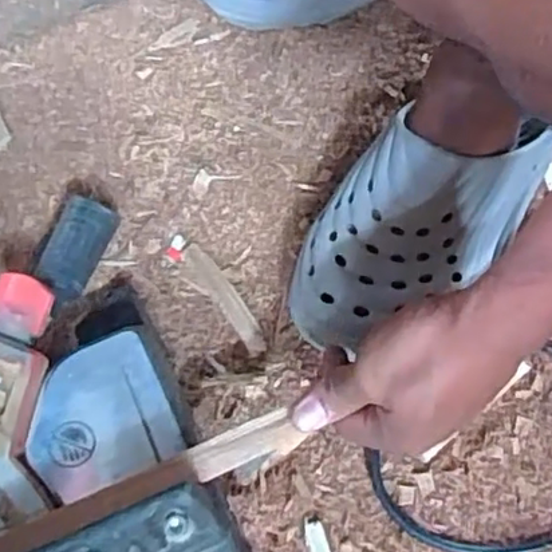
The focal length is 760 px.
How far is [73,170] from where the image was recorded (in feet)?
1.961

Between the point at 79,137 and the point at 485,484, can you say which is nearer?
the point at 485,484

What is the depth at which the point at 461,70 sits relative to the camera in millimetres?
468

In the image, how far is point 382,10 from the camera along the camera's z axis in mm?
631

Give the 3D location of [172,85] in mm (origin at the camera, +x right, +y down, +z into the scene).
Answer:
(-82, -154, 622)

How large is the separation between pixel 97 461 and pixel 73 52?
0.347 meters

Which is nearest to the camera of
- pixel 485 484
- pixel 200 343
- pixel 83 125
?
pixel 485 484

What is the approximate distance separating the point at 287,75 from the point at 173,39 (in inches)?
4.00

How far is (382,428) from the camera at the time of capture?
16.39 inches

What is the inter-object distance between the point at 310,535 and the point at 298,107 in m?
0.323

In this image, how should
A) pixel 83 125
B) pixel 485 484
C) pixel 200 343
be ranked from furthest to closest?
pixel 83 125 > pixel 200 343 > pixel 485 484

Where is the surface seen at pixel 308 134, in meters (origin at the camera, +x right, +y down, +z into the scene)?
(0.027, -0.111, 0.597)

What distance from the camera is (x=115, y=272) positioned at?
57.5 cm

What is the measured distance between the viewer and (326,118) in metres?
0.601

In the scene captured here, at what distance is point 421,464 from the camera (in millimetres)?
508

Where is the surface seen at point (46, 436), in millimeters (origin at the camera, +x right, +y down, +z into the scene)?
(-137, 97, 471)

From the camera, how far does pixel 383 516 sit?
1.625 feet

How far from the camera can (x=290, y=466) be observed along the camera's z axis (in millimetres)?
507

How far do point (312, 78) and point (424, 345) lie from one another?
0.997 ft

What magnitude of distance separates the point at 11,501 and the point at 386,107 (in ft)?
1.266

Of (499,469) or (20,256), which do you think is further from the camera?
(20,256)

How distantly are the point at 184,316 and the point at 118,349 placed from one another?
0.087 m
